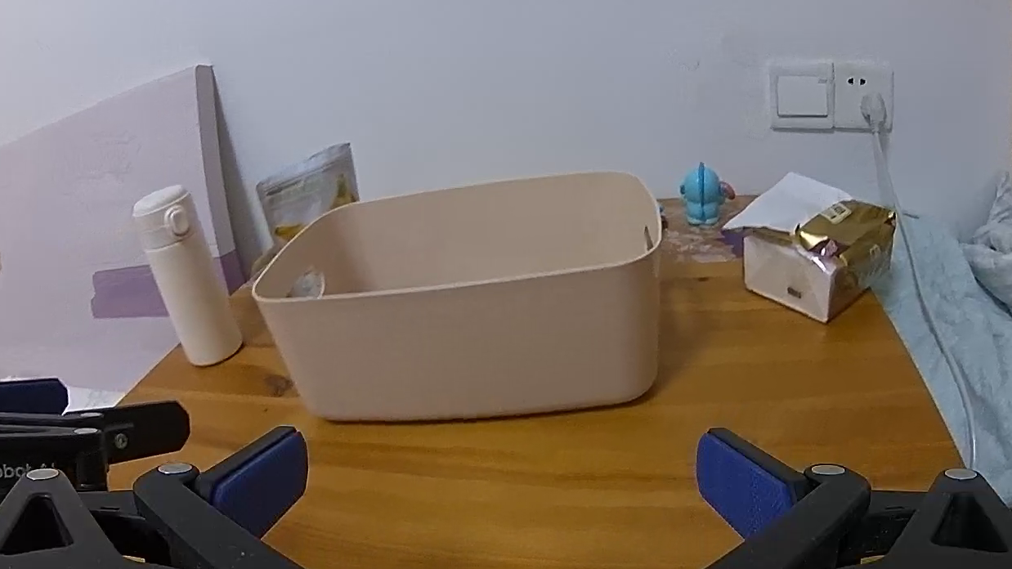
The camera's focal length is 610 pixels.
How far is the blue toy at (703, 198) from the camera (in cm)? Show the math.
Physical span ≈ 7.2 cm
Edges: (703, 163), (703, 225)
Span in pixels = 225 − 163 = 62 px
Depth = focal length × physical span ÷ span in pixels = 610 × 7.2 ÷ 62 = 70.8 cm
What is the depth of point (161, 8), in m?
0.783
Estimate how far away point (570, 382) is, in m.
0.408
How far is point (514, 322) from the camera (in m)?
0.382
